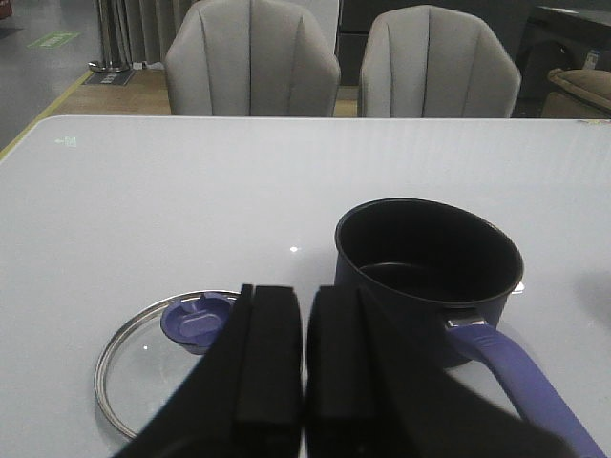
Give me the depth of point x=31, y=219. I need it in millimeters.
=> 587 millimeters
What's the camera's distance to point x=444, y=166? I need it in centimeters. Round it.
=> 80 centimeters
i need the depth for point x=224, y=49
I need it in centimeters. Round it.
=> 132 centimeters
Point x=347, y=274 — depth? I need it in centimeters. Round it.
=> 40 centimeters
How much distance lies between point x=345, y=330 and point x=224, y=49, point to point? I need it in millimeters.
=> 1337 millimeters
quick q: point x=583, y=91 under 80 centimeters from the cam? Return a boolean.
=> False
